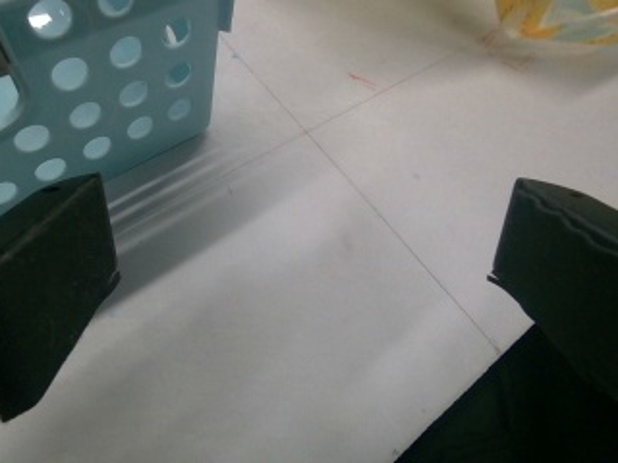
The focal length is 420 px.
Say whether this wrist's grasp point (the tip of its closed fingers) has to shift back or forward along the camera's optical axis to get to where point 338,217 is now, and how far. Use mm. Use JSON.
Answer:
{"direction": "forward", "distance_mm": 51}

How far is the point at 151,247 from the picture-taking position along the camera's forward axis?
0.139 metres

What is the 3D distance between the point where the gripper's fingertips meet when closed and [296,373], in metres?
0.054

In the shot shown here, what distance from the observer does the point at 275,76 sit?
18.4cm

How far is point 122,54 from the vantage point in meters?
0.103

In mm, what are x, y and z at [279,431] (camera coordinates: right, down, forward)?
(-9, 59, 122)

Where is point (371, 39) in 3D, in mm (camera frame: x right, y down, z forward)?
(30, -94, 207)

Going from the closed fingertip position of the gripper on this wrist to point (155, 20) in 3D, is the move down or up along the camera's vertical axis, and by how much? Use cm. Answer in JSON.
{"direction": "up", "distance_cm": 4.8}

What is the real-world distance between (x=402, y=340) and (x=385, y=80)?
0.391 ft

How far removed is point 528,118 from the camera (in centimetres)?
20.3

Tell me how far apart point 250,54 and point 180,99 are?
0.217ft

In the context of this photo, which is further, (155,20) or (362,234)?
(362,234)

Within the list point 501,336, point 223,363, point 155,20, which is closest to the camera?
point 155,20

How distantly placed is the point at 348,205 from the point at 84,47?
0.102 m

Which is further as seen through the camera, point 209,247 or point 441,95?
point 441,95

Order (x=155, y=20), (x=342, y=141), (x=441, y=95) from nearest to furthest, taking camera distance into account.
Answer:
1. (x=155, y=20)
2. (x=342, y=141)
3. (x=441, y=95)

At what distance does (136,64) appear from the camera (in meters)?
0.109

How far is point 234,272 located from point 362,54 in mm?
125

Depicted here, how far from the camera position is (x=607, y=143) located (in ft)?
0.674

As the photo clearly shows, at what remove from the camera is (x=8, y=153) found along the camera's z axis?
10.3 cm

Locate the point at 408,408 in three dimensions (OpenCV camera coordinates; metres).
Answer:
(0.031, 0.055, 0.133)

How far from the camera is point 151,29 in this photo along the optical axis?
10.3cm

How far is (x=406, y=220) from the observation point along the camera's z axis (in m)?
0.164

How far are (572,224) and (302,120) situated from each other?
121 mm

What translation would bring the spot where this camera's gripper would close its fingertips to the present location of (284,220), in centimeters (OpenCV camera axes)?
(-0.5, 0.1, 4.6)

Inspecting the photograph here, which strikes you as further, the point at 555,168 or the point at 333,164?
the point at 555,168

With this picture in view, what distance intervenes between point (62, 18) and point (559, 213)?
105mm
